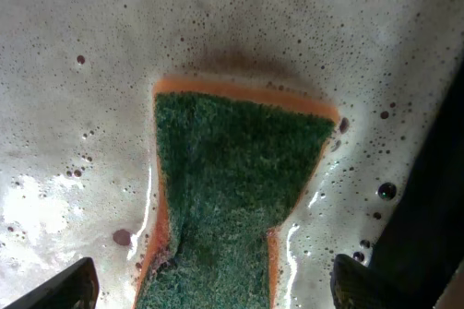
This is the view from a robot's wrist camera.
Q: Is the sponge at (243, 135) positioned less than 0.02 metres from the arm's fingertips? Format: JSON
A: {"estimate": false}
